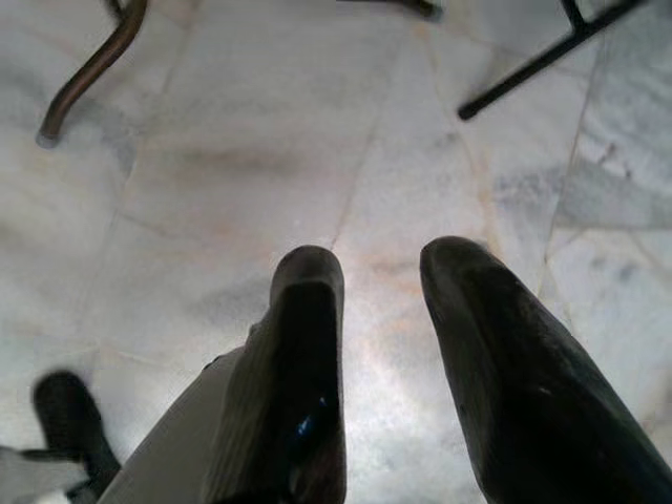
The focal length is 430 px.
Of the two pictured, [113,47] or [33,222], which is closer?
[113,47]

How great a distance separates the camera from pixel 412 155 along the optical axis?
25.85 inches

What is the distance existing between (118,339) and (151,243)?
0.15 meters

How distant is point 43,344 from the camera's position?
1.976 ft

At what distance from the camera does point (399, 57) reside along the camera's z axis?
0.67 metres

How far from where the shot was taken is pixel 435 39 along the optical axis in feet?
2.22

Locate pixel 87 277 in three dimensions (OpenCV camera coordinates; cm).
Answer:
(-36.4, 4.8, 61.5)

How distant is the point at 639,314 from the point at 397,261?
16.00 inches

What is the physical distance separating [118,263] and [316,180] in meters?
0.32

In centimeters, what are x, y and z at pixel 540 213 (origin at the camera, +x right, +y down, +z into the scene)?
(32.8, -5.1, 66.6)

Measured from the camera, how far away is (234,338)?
616 millimetres

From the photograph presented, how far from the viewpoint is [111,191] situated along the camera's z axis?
2.062 feet

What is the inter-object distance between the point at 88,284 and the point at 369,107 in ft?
1.64

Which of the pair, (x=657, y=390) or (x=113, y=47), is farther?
(x=657, y=390)

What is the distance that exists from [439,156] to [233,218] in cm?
33.3

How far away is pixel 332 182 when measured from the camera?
2.120 feet

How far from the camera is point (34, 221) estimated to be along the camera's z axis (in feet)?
2.04

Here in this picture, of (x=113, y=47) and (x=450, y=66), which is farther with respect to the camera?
(x=450, y=66)

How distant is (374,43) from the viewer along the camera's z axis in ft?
2.20

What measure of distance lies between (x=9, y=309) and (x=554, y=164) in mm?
861

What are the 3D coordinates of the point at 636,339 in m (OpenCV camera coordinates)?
(0.486, 0.152, 0.667)
